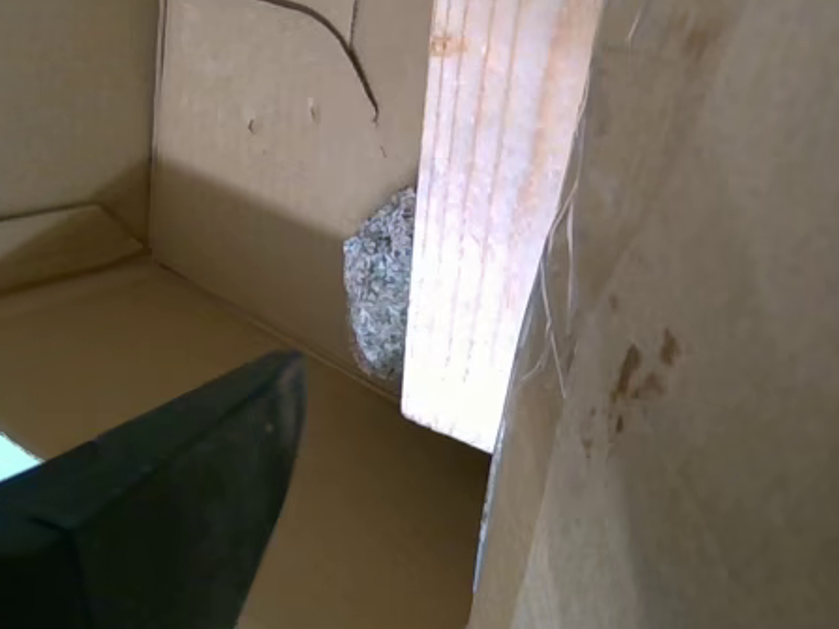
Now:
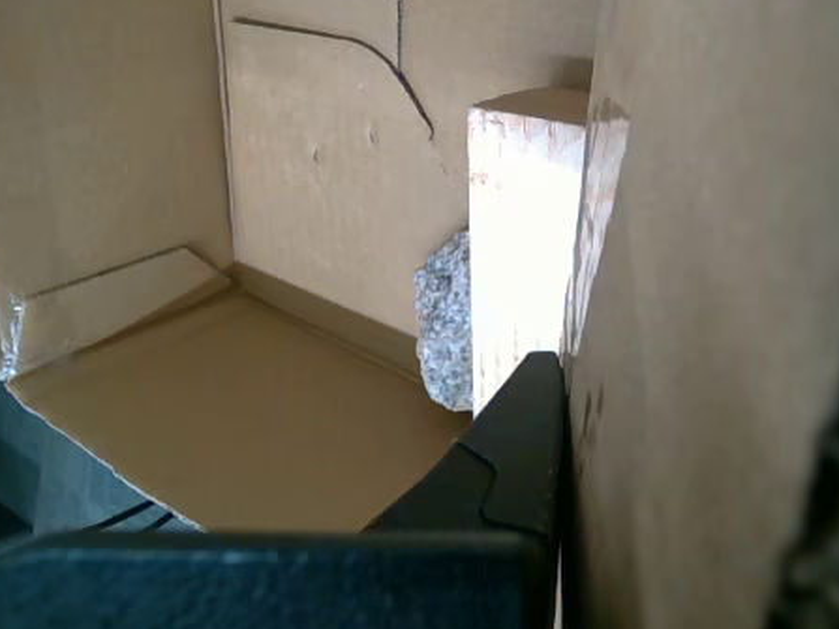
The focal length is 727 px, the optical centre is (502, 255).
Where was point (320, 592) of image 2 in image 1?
on the gripper
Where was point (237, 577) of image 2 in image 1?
on the gripper
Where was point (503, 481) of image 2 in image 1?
on the gripper
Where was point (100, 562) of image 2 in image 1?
on the gripper
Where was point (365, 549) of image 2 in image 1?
on the gripper
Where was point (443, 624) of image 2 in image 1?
on the gripper
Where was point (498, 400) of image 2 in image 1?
on the gripper
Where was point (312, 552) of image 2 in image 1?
on the gripper
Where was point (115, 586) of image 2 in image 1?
on the gripper
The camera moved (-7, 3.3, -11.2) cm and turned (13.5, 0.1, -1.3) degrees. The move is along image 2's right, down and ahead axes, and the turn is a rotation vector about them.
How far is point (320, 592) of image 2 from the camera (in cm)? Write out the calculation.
Same point in image 1: it moves with the camera, so can't triangulate
Depth by eye ≈ 3.4 cm
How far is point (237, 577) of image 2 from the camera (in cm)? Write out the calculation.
Same point in image 1: it moves with the camera, so can't triangulate
Depth by eye ≈ 3.3 cm
